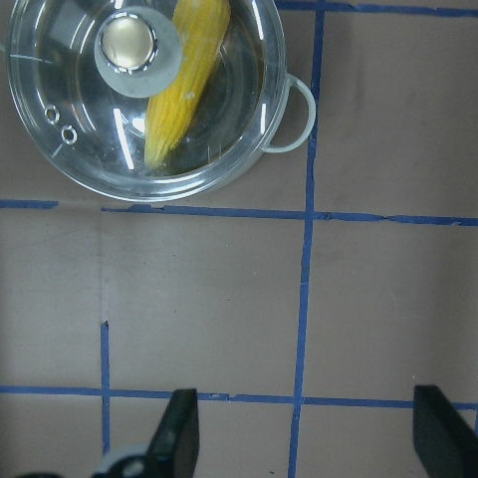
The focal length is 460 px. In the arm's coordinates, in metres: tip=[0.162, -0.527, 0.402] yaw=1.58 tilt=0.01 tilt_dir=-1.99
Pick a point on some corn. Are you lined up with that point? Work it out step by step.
Corn: pixel (200, 20)
Going straight down, the gripper lands at: (283, 256)
Offset right in the image ~ -0.076 m
Offset up in the image ~ 0.239 m
Image right, in the arm's axes = (cos(yaw), sin(yaw)) = (cos(1.58), sin(1.58)) = (-0.009, 1.000)
Image up, in the arm's axes = (-sin(yaw), cos(yaw)) = (-1.000, -0.009)
Move = offset right * image right + offset up * image up = -0.076 * (-0.009, 1.000) + 0.239 * (-1.000, -0.009) = (-0.238, -0.078) m
New position = tip + move = (0.162, -0.527) + (-0.238, -0.078) = (-0.076, -0.605) m
Length of the move = sqrt((-0.238)**2 + (-0.078)**2) = 0.250 m
Lined up (within 0.02 m)? 0.250 >= 0.02, so no
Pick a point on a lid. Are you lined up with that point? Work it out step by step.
Lid: pixel (160, 87)
Going straight down, the gripper lands at: (283, 256)
Offset right in the image ~ -0.099 m
Offset up in the image ~ 0.161 m
Image right, in the arm's axes = (cos(yaw), sin(yaw)) = (cos(1.58), sin(1.58)) = (-0.009, 1.000)
Image up, in the arm's axes = (-sin(yaw), cos(yaw)) = (-1.000, -0.009)
Move = offset right * image right + offset up * image up = -0.099 * (-0.009, 1.000) + 0.161 * (-1.000, -0.009) = (-0.160, -0.100) m
New position = tip + move = (0.162, -0.527) + (-0.160, -0.100) = (0.002, -0.627) m
Length of the move = sqrt((-0.160)**2 + (-0.100)**2) = 0.189 m
Lined up (within 0.02 m)? 0.189 >= 0.02, so no
